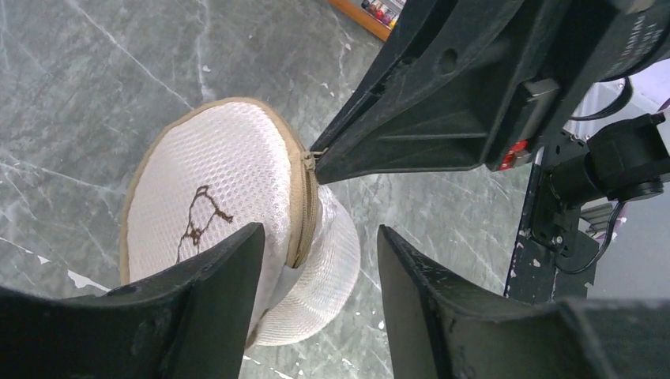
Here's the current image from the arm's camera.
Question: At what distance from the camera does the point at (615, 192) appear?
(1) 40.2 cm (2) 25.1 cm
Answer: 1

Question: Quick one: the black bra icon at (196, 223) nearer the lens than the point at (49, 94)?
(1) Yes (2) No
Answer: 1

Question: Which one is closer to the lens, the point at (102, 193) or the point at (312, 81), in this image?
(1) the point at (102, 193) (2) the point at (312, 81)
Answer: 1

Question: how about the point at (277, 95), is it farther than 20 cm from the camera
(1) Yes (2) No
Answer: 1

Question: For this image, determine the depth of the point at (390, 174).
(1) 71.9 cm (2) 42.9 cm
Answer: 2

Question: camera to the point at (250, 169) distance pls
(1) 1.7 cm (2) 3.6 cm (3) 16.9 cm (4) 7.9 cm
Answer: 3

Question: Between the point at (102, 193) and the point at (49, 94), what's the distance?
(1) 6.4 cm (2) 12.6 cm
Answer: 2

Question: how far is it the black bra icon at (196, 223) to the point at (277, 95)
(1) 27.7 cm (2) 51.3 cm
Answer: 1

